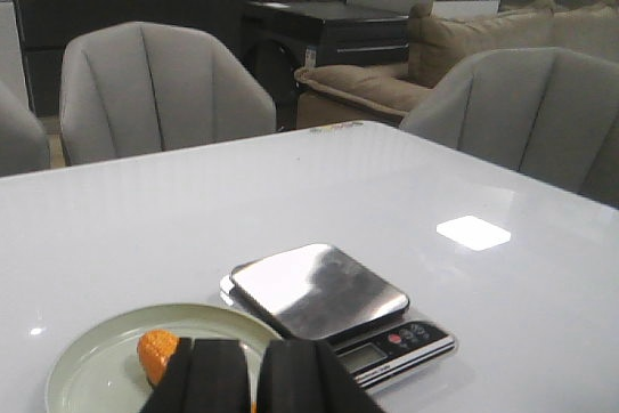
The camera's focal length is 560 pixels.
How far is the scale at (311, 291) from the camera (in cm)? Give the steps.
Real size ≈ 19.4 cm
Edges: (261, 259), (421, 365)
Size in pixels = √((421 - 261)² + (365 - 259)²) = 192 px
Distance from the camera = focal length × real size / size in pixels = 560 × 19.4 / 192 = 56.6 cm
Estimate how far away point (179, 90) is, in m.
1.286
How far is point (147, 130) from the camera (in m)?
1.279
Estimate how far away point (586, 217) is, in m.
0.812
